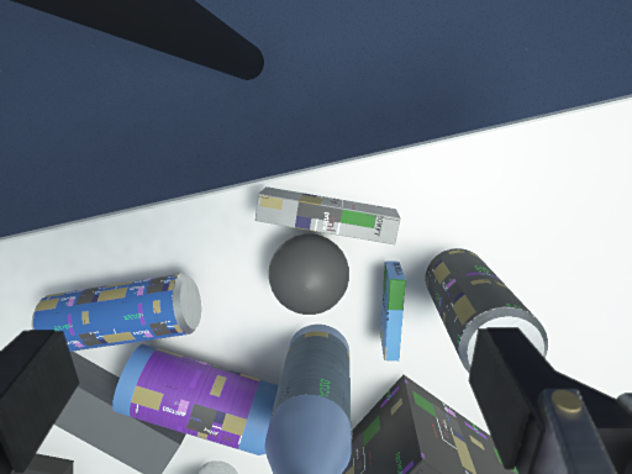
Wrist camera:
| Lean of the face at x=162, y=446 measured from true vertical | 90° |
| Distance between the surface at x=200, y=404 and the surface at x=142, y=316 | 9 cm |
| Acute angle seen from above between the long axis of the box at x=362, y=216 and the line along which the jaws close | 9° |
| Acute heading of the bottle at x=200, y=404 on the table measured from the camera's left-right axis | 17° |
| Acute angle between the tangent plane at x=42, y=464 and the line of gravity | 1° |
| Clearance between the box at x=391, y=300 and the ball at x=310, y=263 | 3 cm |
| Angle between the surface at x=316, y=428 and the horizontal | 67° |
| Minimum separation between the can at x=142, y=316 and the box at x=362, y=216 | 8 cm |
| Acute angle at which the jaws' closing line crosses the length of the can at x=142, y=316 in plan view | 10° |
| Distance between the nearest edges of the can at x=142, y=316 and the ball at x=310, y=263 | 7 cm |
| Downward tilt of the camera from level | 75° |
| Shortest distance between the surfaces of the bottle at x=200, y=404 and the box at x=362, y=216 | 15 cm |
